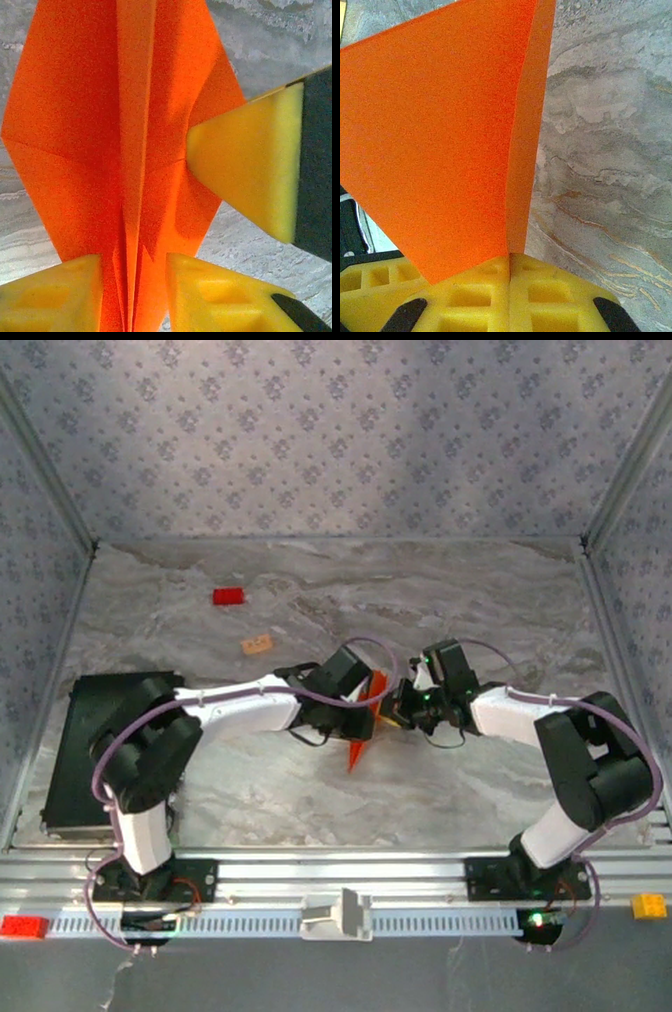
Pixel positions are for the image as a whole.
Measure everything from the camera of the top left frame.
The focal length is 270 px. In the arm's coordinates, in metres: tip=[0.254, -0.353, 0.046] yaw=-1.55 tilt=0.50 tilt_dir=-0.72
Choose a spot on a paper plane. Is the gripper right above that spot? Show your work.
Paper plane: pixel (77, 138)
Spot straight below the gripper: (109, 240)
Offset right in the picture ~ -0.014 m
Offset up in the picture ~ 0.044 m
Picture right, in the arm's axes = (cos(yaw), sin(yaw)) = (cos(-1.55), sin(-1.55)) = (0.021, -1.000)
Picture up, in the arm's axes = (-sin(yaw), cos(yaw)) = (1.000, 0.021)
Move = offset right * picture right + offset up * picture up = -0.014 * (0.021, -1.000) + 0.044 * (1.000, 0.021) = (0.044, 0.015) m
New position = tip + move = (0.254, -0.353) + (0.044, 0.015) = (0.298, -0.338) m
Distance to move = sqrt(0.044**2 + 0.015**2) = 0.046 m
Lined up (within 0.02 m)? 0.046 >= 0.02, so no
